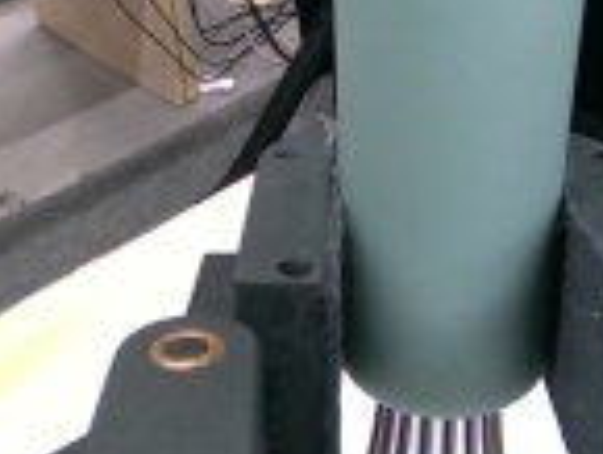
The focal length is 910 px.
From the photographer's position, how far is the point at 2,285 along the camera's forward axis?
4.875 feet

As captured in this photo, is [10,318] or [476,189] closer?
[476,189]

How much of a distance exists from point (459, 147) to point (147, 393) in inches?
1.34

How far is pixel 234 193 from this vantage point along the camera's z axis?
655 millimetres

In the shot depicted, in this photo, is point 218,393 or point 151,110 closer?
point 218,393

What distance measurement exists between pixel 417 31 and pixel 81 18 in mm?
1984

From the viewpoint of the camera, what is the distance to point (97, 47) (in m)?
1.982

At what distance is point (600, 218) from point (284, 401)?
0.113 ft

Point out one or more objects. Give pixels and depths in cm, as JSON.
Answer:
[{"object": "handle", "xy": [459, 10], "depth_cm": 7.5}]

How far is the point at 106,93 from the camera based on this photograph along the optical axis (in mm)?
1907

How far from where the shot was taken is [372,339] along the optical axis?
0.095 metres

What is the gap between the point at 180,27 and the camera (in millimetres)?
1758

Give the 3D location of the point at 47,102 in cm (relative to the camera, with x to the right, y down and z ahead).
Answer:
(-52.6, -26.2, 188.8)

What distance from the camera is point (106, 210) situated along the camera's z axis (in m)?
1.617

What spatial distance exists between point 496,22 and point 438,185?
1.6 cm

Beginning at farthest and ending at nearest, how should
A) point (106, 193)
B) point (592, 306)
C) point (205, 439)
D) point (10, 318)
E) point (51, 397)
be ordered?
point (106, 193), point (10, 318), point (51, 397), point (592, 306), point (205, 439)

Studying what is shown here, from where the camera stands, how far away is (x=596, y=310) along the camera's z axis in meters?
0.084

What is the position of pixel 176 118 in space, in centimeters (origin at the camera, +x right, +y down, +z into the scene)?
(-25.0, -22.0, 182.5)
